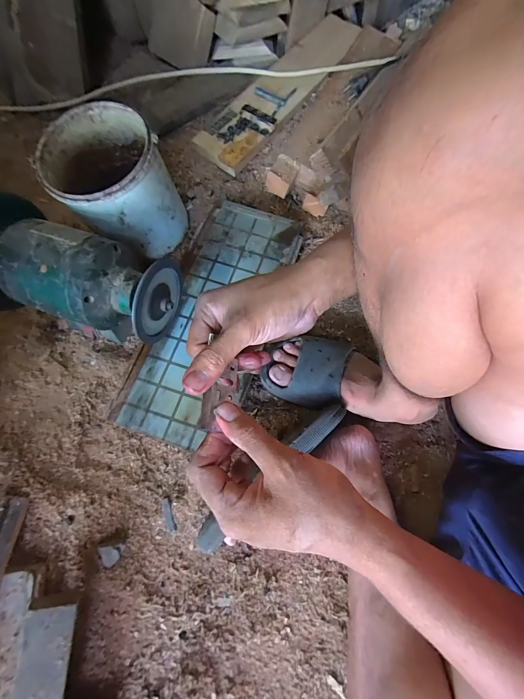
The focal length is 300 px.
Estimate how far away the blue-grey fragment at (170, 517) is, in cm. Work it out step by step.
Edges: (164, 497), (172, 532)
Real size ≈ 5.4 cm
Size in the image = √((172 - 164)² + (532 - 497)²) = 36 px
Depth = focal length · real size / size in the image = 300 · 5.4 / 36 = 45.0 cm
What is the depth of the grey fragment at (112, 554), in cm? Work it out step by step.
Edges: (97, 549), (124, 549)
Real size ≈ 3.7 cm
Size in the image = 124 - 97 = 27 px
Depth = focal length · real size / size in the image = 300 · 3.7 / 27 = 41.1 cm
